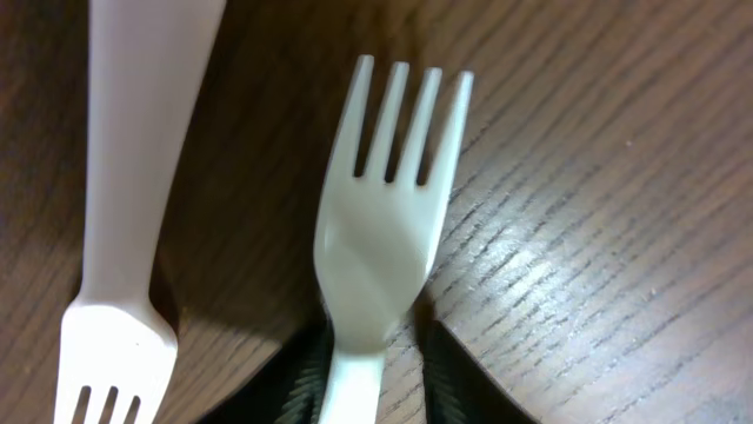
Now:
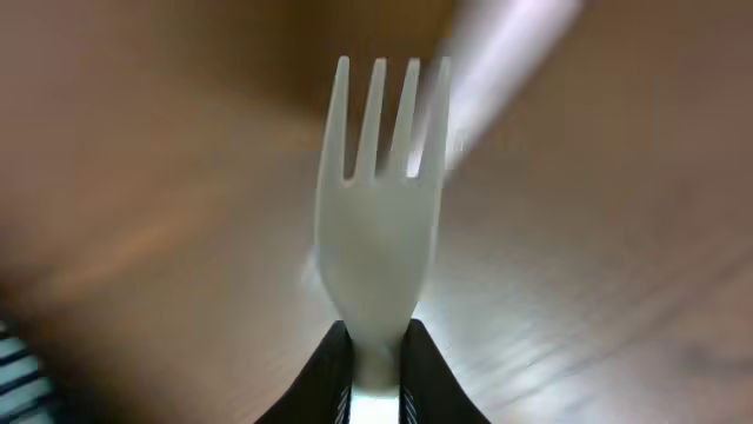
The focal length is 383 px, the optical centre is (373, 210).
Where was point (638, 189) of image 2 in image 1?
[594, 200]
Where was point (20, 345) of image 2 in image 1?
out of view
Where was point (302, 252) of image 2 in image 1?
[52, 402]
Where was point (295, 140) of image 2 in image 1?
out of view
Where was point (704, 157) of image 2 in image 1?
[719, 116]
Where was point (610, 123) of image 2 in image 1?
[515, 87]
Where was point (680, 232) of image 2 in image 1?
[681, 256]
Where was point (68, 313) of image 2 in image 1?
out of view
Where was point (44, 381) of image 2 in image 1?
out of view
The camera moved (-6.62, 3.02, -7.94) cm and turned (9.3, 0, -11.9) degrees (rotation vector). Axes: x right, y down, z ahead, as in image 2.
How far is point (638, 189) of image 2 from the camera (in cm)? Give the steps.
Same point in image 1: (594, 200)
Lens distortion: small
Corrected for the turn = (594, 200) rotated by (-9.3, 0, 11.9) degrees = (589, 309)
Shift in y = 309 - 189 = 120 px
Pixels from centre = 309 - 210 = 99 px
Depth = (focal length × move down - pixels from centre × move ahead) / shift = (383 × 3.02 - 99 × (-7.94)) / 120 = (1156.66 - (-786.06)) / 120 = 1942.72 / 120 = 16.2 cm
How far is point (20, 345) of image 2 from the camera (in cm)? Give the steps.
Same point in image 1: out of view, so can't triangulate
Estimated depth ≈ 19.3 cm
